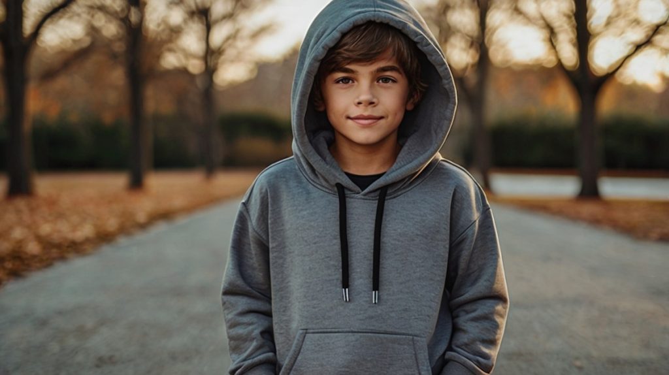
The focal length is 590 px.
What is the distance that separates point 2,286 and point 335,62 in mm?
4570

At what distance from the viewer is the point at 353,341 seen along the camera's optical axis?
164cm

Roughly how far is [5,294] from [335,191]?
4160 mm

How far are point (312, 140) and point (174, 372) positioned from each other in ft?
6.08

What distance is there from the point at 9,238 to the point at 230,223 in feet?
10.8

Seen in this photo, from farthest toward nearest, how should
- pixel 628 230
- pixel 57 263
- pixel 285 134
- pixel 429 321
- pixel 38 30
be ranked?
pixel 285 134 → pixel 38 30 → pixel 628 230 → pixel 57 263 → pixel 429 321

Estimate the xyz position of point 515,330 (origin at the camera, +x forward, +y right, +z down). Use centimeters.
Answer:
(390, 120, 95)

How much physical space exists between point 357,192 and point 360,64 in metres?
0.38

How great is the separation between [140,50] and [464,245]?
1601 centimetres

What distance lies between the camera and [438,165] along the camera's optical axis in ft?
6.01

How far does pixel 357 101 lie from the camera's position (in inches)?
68.2

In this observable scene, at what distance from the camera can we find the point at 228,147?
30.3 meters

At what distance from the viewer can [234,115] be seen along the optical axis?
30453 millimetres

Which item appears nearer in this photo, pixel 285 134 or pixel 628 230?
pixel 628 230

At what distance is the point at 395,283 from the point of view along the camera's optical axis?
5.57ft

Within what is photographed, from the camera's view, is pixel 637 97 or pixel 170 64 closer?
pixel 170 64

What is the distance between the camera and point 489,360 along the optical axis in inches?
65.3

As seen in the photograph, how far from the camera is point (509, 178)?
25359 mm

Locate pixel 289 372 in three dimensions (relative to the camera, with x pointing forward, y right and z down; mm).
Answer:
(1680, -128, 530)

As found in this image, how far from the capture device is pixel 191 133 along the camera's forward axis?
30.1m

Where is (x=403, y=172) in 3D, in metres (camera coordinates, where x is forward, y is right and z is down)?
(1.75, 0.21, -0.04)

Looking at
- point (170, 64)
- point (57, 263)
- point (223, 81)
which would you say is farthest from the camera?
point (223, 81)

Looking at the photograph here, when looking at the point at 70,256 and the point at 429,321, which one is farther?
the point at 70,256
